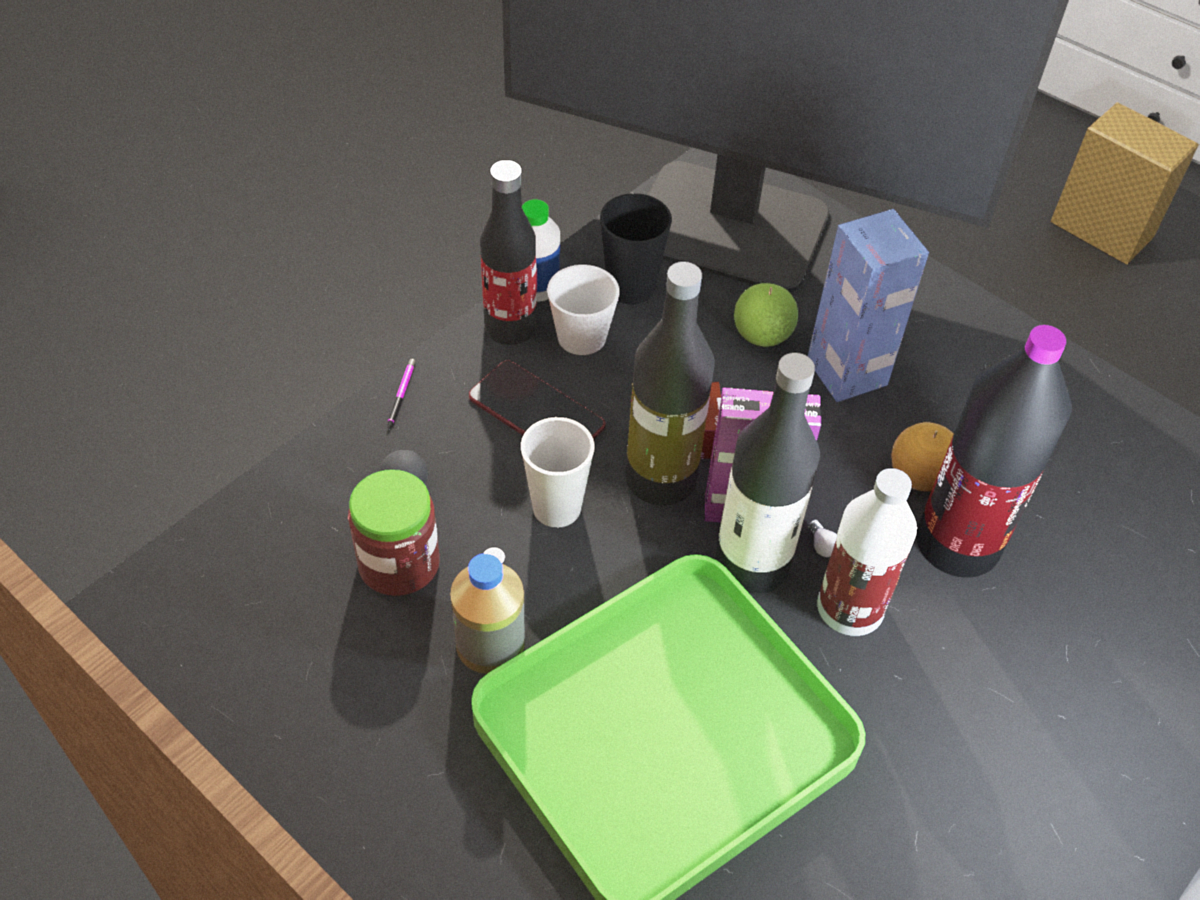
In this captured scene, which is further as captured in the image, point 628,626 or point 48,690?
point 628,626

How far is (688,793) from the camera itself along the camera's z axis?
3.984 ft

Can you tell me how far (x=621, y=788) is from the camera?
1215 millimetres

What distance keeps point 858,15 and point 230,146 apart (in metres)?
1.801

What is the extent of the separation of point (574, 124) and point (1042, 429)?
1.917 metres

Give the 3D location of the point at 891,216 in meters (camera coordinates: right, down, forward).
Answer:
(0.298, -0.239, 1.384)

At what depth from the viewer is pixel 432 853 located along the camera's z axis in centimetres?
117.6

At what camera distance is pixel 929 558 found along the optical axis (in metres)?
1.373

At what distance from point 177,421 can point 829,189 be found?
1.387 meters

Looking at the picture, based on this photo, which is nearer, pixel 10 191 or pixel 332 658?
pixel 332 658

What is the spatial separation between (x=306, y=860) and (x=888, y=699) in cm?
64.2

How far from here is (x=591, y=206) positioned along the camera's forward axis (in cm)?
276.2

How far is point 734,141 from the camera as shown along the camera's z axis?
61.33 inches

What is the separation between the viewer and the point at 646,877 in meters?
1.166

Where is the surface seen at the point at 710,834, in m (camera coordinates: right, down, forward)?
(0.097, 0.339, 1.192)

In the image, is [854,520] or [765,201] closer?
[854,520]

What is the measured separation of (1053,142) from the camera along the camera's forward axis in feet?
9.621
